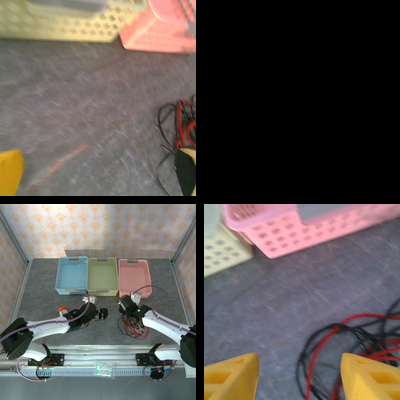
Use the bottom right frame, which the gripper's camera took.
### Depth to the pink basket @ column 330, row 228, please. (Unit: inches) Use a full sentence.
The distance between the lens and the pink basket @ column 330, row 228 is 7.1 inches.

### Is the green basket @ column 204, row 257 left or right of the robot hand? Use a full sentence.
Measured against the claw, the green basket @ column 204, row 257 lies left.

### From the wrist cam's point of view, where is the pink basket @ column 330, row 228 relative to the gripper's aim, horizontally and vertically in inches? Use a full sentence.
For a straight-on approach to the pink basket @ column 330, row 228, shift the end effector 1.4 inches right and 2.6 inches up.

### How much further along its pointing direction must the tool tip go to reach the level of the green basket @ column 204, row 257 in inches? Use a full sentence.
The approach-axis offset between the TCP and the green basket @ column 204, row 257 is 4.9 inches.

